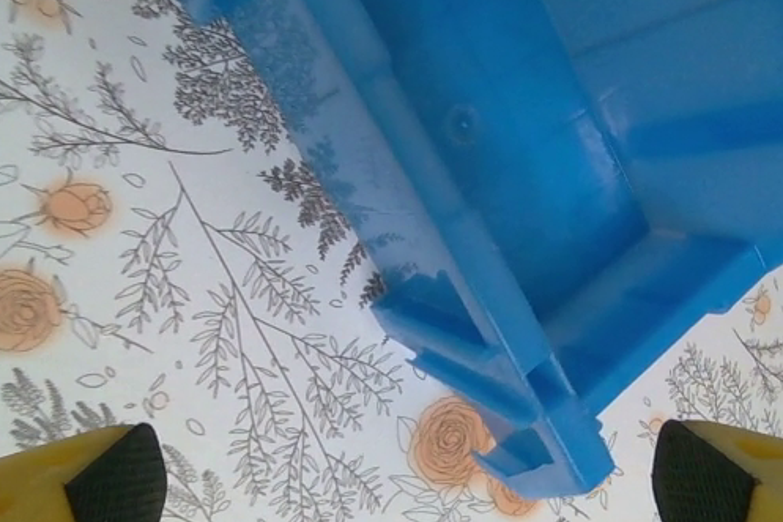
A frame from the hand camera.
> The blue container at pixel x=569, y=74 - up or down from the gripper axis in the wrist image?
(A) down
(B) up
(B)
> Quick one: lateral offset from the jaws to the blue container?
(A) right by 0.08 m
(B) left by 0.08 m
(A)
> How far must the end effector move forward until its tips are level with the blue container?
(A) 1.37 m
(B) 0.74 m
(C) 0.21 m
(D) 0.40 m
(C)
